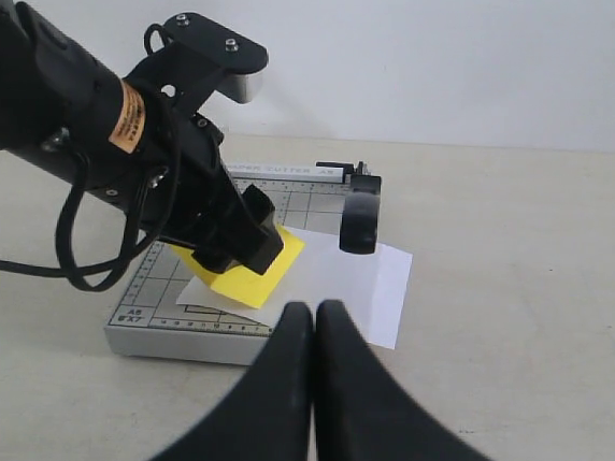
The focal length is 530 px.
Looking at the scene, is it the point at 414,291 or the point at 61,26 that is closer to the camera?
the point at 414,291

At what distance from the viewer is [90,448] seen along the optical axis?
0.377 meters

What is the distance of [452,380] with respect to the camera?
41.1 centimetres

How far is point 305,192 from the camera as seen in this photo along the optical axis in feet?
1.764

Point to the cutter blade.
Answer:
(359, 214)

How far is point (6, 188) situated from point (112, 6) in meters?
0.245

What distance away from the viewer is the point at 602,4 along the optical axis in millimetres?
540

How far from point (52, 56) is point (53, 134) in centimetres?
3.3

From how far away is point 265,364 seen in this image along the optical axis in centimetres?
9.0

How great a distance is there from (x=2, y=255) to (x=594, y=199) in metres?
0.615

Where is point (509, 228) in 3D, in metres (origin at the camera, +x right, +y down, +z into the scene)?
(0.206, -0.003, 0.545)

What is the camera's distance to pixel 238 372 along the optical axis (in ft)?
1.379

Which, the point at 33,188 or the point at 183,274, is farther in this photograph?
the point at 33,188

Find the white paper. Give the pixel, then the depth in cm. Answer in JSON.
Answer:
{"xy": [352, 277], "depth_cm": 44.4}

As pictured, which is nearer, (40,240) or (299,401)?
(299,401)

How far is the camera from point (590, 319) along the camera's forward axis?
0.454 meters

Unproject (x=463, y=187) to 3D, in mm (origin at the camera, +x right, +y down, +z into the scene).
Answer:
(178, -49, 603)

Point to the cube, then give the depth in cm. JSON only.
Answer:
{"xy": [256, 288], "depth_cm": 41.1}

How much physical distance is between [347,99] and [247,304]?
0.341m

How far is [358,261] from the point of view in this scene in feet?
1.504
